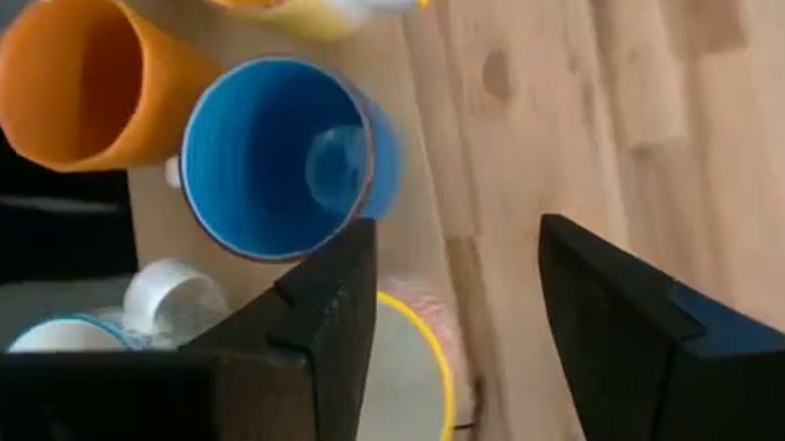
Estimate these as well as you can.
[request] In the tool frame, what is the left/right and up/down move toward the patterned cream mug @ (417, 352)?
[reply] left 1 cm, down 9 cm
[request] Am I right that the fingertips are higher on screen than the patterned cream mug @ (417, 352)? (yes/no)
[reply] yes
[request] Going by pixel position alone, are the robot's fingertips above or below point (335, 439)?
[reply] above
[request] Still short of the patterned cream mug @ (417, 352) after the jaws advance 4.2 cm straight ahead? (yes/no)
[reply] yes
